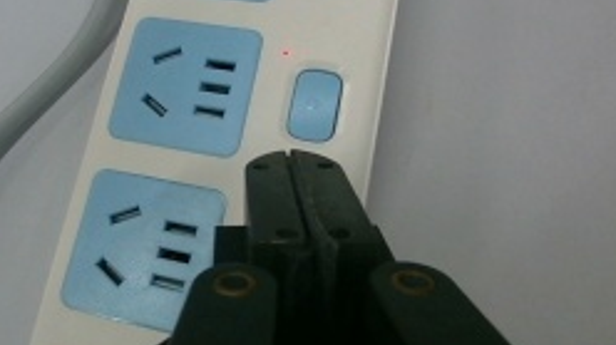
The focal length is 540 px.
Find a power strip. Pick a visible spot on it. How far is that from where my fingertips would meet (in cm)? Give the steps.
Where the fingertips would meet: at (291, 194), depth ≈ 11.4 cm
Power strip: at (252, 58), depth ≈ 13.7 cm
Ahead = object depth - fingertip depth = 13.7 - 11.4 = 2.3 cm
Right of the fingertips ≈ -0.8 cm
Down from the fingertips ≈ -3.3 cm
Distance = √(ahead² + right² + down²) = √(2.3² + (-0.8)² + (-3.3)²) = 4.1 cm
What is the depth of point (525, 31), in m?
0.161
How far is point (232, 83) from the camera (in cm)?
13.5
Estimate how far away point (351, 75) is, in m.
0.132
